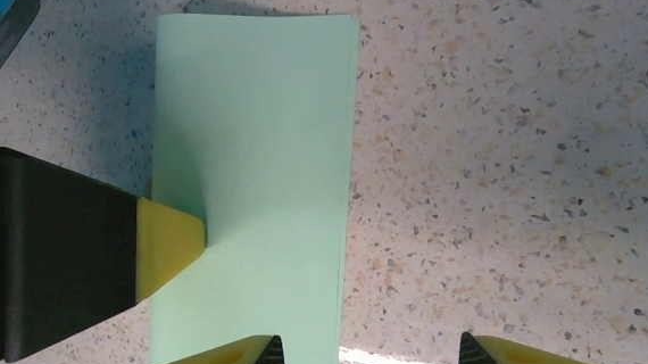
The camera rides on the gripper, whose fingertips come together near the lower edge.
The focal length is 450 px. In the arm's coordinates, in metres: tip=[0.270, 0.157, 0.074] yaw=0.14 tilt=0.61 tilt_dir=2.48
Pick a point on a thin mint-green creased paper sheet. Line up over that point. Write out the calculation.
Thin mint-green creased paper sheet: pixel (256, 91)
Going straight down, the gripper lands at: (457, 286)
Offset right in the picture ≈ -0.084 m
Offset up in the picture ≈ 0.075 m
Picture right, in the arm's axes = (cos(yaw), sin(yaw)) = (cos(0.14), sin(0.14)) = (0.990, 0.140)
Picture up, in the arm's axes = (-sin(yaw), cos(yaw)) = (-0.140, 0.990)
Move = offset right × picture right + offset up × picture up = -0.084 × (0.990, 0.140) + 0.075 × (-0.140, 0.990) = (-0.094, 0.062) m
New position = tip + move = (0.270, 0.157) + (-0.094, 0.062) = (0.176, 0.219) m
Length of the move = √((-0.094)² + 0.062²) = 0.113 m
Lined up to begin with (within 0.02 m)? 0.113 ≥ 0.02, so no
